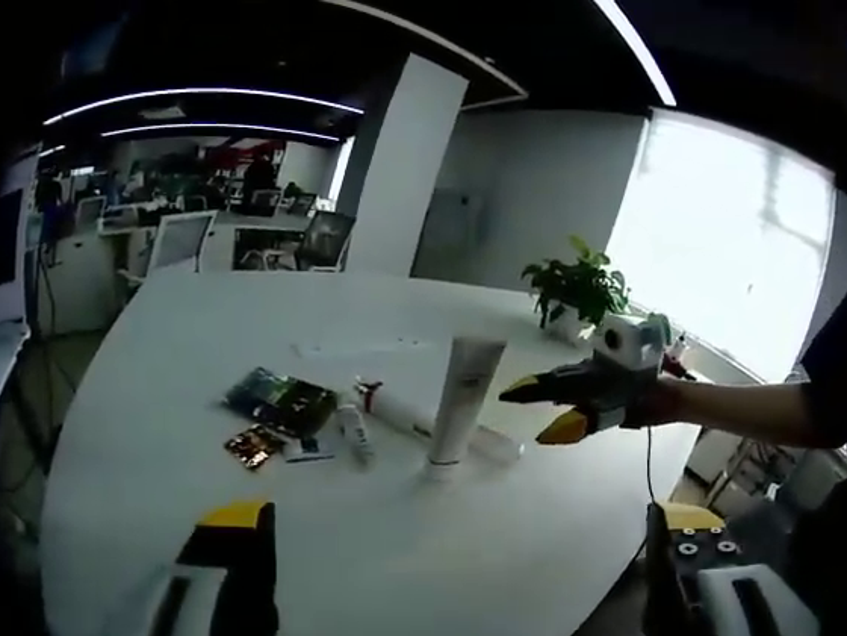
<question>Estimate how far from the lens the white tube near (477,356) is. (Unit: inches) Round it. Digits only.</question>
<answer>12</answer>
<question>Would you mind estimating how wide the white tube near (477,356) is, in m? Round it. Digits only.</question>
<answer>0.04</answer>
